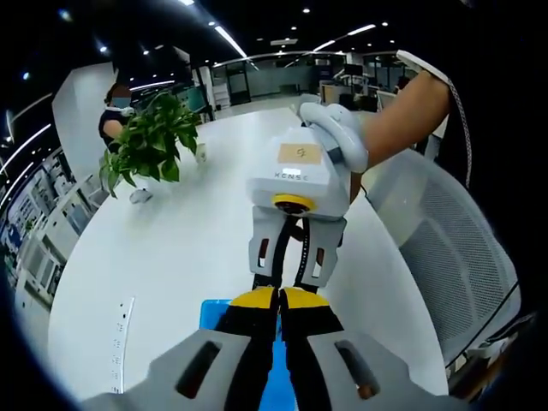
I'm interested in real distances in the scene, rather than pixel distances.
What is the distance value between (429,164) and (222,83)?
669.5cm

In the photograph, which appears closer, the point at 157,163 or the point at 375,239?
the point at 375,239

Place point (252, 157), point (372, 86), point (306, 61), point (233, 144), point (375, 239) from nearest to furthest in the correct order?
1. point (375, 239)
2. point (252, 157)
3. point (233, 144)
4. point (372, 86)
5. point (306, 61)

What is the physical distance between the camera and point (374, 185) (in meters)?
0.404

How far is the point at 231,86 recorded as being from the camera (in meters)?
5.117

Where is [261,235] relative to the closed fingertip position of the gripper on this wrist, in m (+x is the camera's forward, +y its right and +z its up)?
(0.050, -0.019, 0.032)

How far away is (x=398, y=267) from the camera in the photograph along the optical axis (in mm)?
268

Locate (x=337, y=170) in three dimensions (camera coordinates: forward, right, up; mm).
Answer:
(120, 42, 25)

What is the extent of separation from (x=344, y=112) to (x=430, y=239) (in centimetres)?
34.5

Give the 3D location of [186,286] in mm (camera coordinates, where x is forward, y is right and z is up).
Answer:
(294, -178, -156)

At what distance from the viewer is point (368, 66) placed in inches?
146.84

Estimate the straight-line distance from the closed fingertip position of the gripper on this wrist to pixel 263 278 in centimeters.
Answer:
4.4

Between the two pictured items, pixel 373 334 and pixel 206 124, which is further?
pixel 206 124

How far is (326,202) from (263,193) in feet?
0.130

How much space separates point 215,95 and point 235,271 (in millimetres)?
6726

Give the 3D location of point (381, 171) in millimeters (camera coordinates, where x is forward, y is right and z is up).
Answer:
(384, 252, 85)

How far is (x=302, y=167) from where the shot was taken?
0.329ft

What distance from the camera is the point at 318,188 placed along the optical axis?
0.098m

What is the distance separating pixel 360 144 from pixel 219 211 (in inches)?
16.29

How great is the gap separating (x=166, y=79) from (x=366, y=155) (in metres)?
6.287

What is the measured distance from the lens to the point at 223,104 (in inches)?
216.21

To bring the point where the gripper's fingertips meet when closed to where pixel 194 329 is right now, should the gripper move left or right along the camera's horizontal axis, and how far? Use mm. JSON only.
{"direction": "left", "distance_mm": 143}

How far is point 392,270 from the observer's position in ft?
0.876

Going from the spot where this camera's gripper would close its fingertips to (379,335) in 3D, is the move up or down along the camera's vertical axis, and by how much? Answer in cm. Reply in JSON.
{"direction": "down", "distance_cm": 13.5}

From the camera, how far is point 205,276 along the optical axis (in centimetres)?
31.2

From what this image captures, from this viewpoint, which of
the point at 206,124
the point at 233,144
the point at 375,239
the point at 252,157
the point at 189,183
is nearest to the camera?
the point at 375,239
